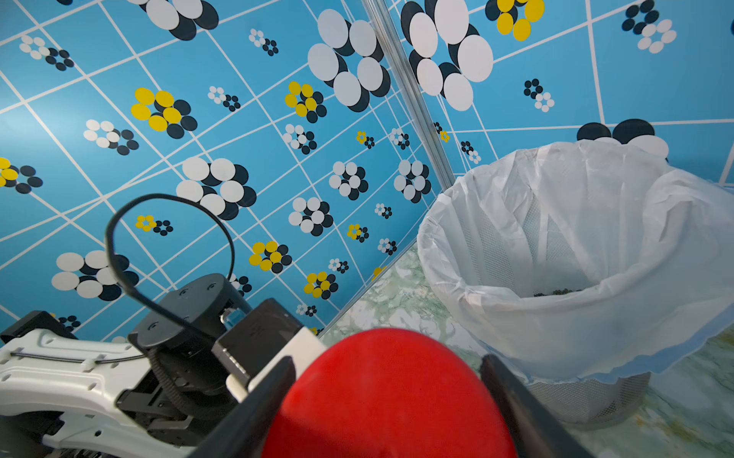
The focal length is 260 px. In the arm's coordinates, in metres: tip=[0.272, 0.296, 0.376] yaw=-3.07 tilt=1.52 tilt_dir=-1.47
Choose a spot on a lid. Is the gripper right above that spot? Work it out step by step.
Lid: at (389, 405)
Spot straight below the gripper: (383, 369)
Error right in the picture ~ 0.010 m
Error up in the picture ~ -0.020 m
Picture right, in the arm's axes = (cos(yaw), sin(yaw)) = (cos(-3.07), sin(-3.07)) = (-0.997, -0.072)
Picture up, in the arm's axes = (-sin(yaw), cos(yaw)) = (0.072, -0.997)
Move = error right * picture right + error up * picture up = 0.010 * (-0.997, -0.072) + (-0.020) * (0.072, -0.997) = (-0.011, 0.019) m
Target = tip + move = (0.272, 0.296) + (-0.011, 0.019) = (0.261, 0.315) m
Distance to move = sqrt((-0.011)**2 + 0.019**2) = 0.022 m
Lined up (within 0.02 m)? 0.022 >= 0.02, so no
